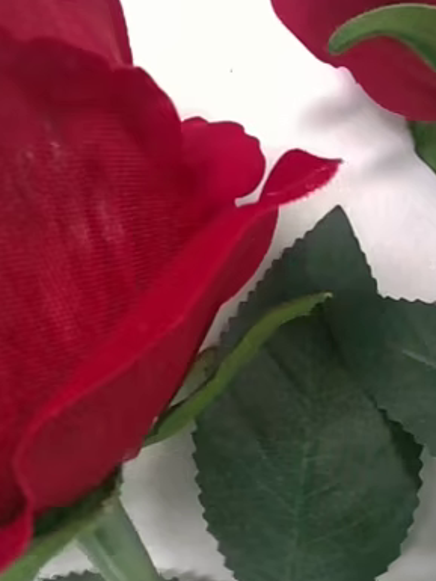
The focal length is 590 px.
depth from camera for the spot at pixel <388, 100>
A) 112mm
B) 453mm
C) 911mm
D) 225mm
=> A)
Estimate the real-world distance between the spot at pixel <279, 335> and the spot at pixel <252, 415>.
=> 17mm
How far is the spot at pixel <331, 83> from me, looking through this camera?
A) 32mm
B) 124mm
C) 63mm
=> B)
